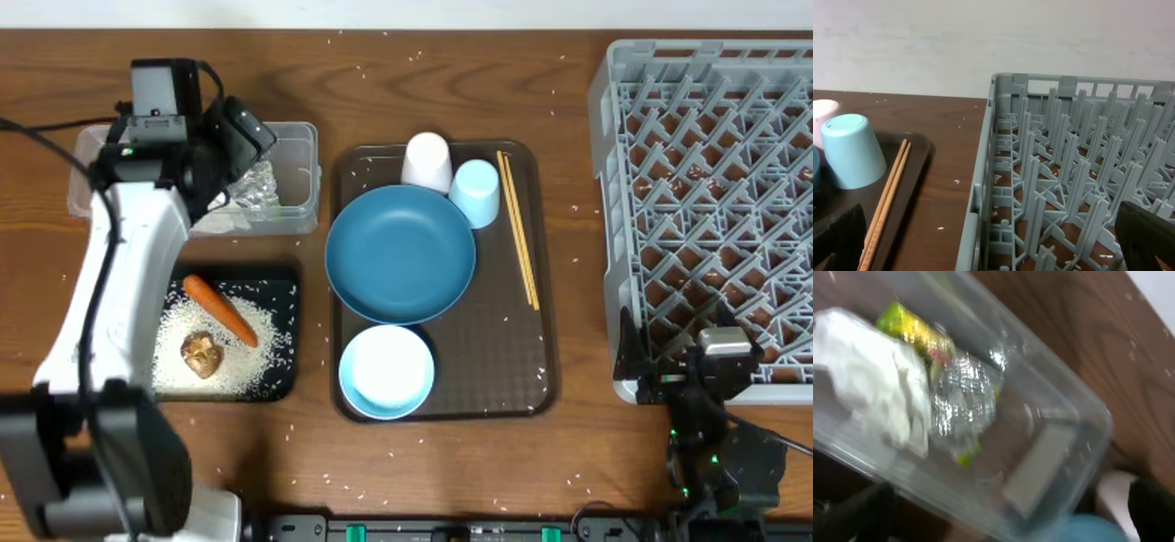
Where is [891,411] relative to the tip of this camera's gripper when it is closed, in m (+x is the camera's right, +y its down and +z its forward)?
(-0.091, -0.030, 0.115)

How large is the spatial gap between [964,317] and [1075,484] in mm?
194

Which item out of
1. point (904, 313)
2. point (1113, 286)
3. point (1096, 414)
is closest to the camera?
point (1096, 414)

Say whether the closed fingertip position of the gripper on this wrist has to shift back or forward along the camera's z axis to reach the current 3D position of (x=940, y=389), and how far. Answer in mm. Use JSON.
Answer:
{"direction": "forward", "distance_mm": 133}

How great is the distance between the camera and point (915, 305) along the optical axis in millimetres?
242

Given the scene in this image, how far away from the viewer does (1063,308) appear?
0.297 meters

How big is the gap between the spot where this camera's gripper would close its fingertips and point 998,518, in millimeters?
195

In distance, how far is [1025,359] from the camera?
0.917 ft

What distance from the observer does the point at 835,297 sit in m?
0.220

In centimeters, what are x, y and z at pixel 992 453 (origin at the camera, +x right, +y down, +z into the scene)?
(-0.1, 5.1, 26.7)

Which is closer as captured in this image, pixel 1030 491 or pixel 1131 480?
pixel 1030 491

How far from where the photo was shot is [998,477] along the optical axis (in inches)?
10.57

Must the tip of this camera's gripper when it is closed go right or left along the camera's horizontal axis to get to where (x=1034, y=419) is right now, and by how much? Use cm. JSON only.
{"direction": "right", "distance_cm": 4.2}

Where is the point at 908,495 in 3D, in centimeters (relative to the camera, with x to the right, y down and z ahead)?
(-8.1, 8.5, 24.0)

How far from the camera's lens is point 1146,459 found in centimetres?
34.1

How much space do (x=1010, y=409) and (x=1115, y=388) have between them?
6.23 inches

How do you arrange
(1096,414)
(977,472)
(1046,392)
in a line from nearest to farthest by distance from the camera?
(1096,414) → (977,472) → (1046,392)

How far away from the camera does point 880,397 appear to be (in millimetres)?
208

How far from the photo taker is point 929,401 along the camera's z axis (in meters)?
0.221

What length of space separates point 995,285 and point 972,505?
239 mm

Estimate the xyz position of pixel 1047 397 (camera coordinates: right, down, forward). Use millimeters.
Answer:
(63, -10, 288)

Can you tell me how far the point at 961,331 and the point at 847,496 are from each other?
18.7 cm

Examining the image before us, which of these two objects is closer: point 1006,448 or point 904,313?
point 904,313

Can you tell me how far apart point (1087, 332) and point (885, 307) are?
0.232 meters

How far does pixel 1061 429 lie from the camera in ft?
0.768

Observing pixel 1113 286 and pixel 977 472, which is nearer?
pixel 977 472

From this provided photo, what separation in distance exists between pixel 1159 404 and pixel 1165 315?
131 mm
